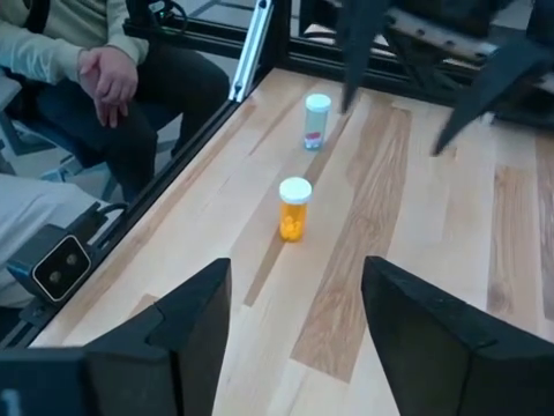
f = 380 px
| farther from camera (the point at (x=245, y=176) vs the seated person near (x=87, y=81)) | The seated person near (x=87, y=81). |
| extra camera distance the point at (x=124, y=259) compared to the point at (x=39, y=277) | 64 mm. |
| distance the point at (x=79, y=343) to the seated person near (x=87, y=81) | 656 mm. |
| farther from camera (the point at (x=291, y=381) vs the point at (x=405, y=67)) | The point at (x=405, y=67). |
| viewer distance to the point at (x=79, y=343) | 282 mm. |
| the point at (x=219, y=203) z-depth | 385 mm. |
